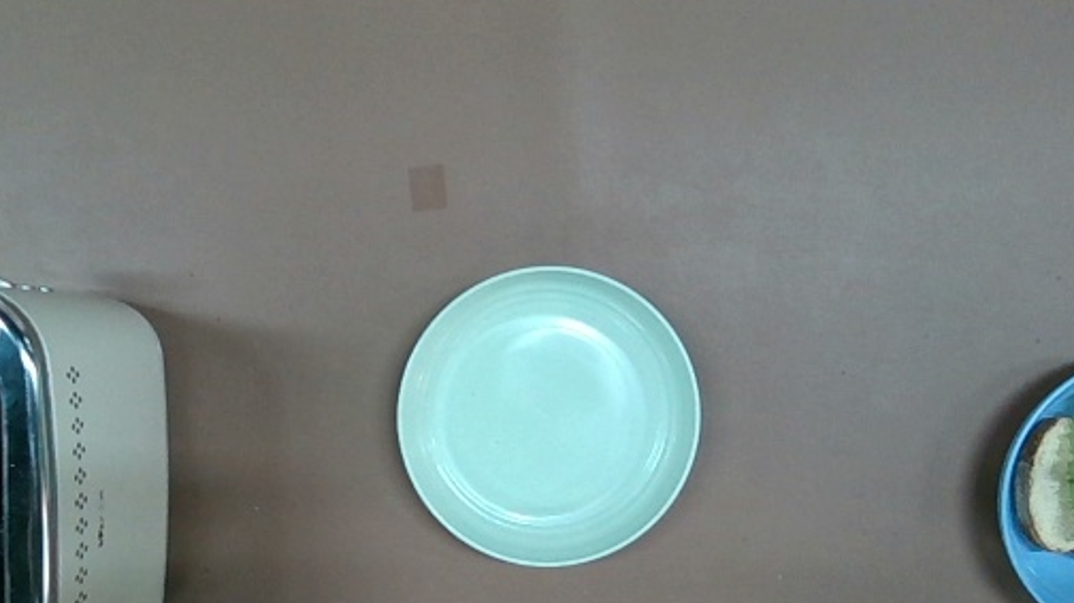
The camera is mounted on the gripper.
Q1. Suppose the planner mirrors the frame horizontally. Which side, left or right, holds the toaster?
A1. right

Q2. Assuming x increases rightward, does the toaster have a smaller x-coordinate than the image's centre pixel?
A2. yes

